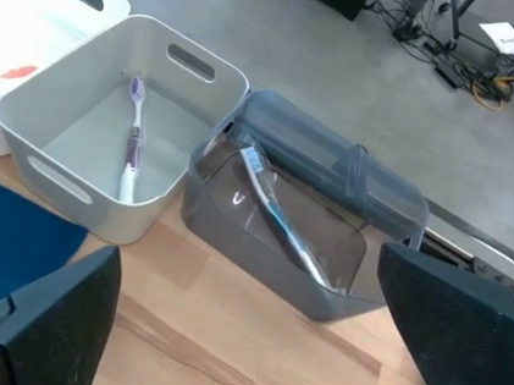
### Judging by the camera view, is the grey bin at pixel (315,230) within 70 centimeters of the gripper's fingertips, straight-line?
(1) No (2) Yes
2

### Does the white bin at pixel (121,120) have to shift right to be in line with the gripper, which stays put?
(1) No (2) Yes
2

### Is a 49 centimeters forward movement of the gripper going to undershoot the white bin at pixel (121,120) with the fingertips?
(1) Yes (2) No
2

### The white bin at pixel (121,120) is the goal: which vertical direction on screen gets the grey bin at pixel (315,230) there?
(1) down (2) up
2

